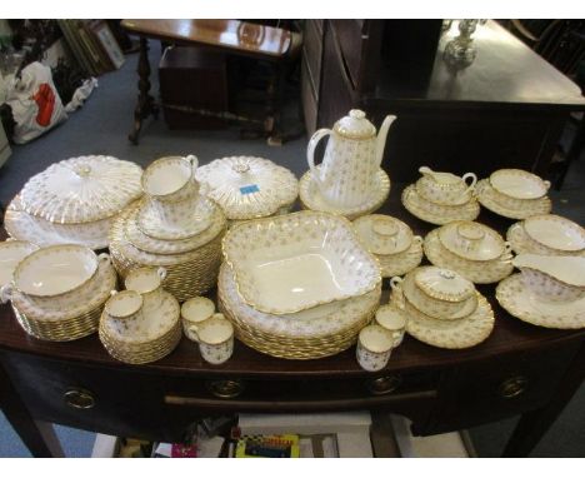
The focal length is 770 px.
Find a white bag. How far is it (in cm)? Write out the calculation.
Pixel: (34, 103)
Opposite edges: (29, 140), (36, 61)
Span in pixels = sqrt((36 - 29)^2 + (140 - 61)^2) = 79 px
Real span ≈ 32.4 cm
Distance = focal length * real span / span in pixels = 770 * 32.4 / 79 = 315.8 cm
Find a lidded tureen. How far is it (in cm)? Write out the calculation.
Pixel: (249, 187)
Opposite edges: (195, 177), (298, 194)
Span in pixels = sqrt((298 - 195)^2 + (194 - 177)^2) = 104 px
Real span ≈ 20.1 cm
Distance = focal length * real span / span in pixels = 770 * 20.1 / 104 = 148.8 cm
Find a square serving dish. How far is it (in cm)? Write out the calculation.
Pixel: (299, 262)
Opposite edges: (225, 259), (378, 264)
Span in pixels = sqrt((378 - 225)^2 + (264 - 259)^2) = 153 px
Real span ≈ 26.9 cm
Distance = focal length * real span / span in pixels = 770 * 26.9 / 153 = 135.4 cm
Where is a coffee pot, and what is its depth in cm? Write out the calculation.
Pixel: (349, 159)
Opposite edges: (331, 204), (364, 113)
Span in pixels = sqrt((364 - 331)^2 + (204 - 113)^2) = 97 px
Real span ≈ 18.3 cm
Distance = focal length * real span / span in pixels = 770 * 18.3 / 97 = 145.3 cm
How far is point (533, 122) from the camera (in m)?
1.81
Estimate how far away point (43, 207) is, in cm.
141.3
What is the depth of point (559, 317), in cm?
135.1
